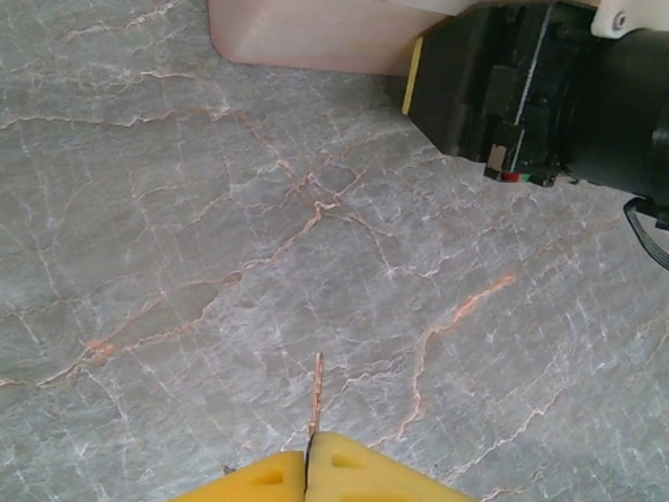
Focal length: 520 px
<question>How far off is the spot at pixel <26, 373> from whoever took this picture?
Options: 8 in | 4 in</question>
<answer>8 in</answer>
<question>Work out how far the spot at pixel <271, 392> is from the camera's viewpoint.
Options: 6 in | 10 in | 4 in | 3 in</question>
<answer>10 in</answer>
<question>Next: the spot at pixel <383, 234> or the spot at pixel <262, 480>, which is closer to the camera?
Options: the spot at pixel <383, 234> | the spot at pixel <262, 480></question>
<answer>the spot at pixel <262, 480></answer>
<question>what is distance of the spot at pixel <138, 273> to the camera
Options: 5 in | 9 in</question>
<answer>9 in</answer>
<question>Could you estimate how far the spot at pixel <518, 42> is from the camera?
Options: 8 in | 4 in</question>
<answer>8 in</answer>
